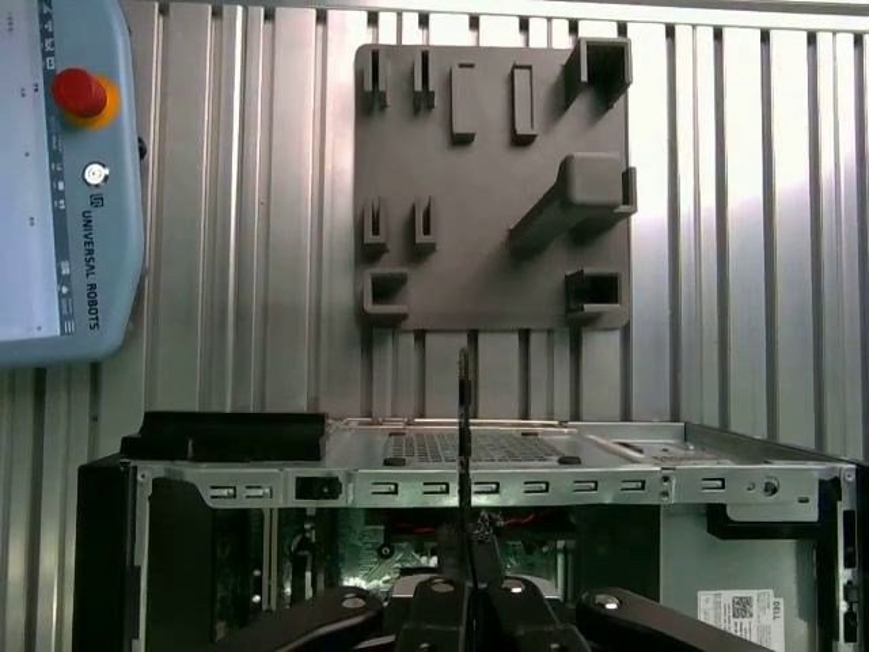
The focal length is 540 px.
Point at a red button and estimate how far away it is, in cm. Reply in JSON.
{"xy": [79, 94], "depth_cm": 33.8}
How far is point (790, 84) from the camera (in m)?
0.432
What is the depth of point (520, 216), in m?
0.406
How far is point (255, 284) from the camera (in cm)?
40.0
